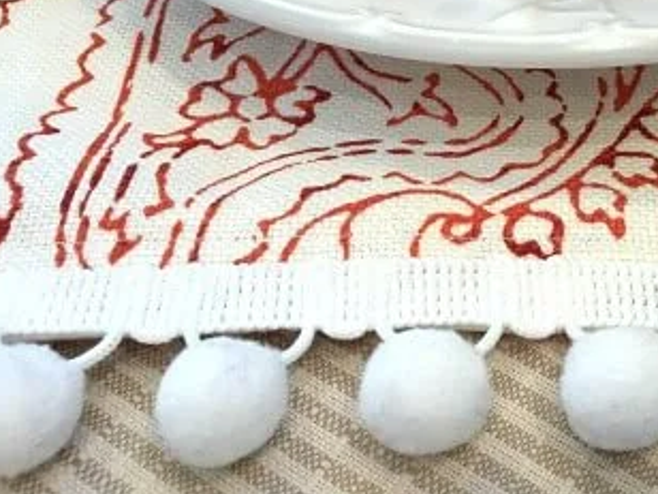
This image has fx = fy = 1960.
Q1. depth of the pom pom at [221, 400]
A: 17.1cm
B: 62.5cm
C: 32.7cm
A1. C

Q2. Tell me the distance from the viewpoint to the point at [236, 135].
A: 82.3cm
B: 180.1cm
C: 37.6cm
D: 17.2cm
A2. C

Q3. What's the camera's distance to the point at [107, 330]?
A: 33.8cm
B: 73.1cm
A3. A

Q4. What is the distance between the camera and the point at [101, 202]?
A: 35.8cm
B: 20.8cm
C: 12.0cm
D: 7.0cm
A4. A

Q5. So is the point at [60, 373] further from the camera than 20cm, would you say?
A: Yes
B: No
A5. A

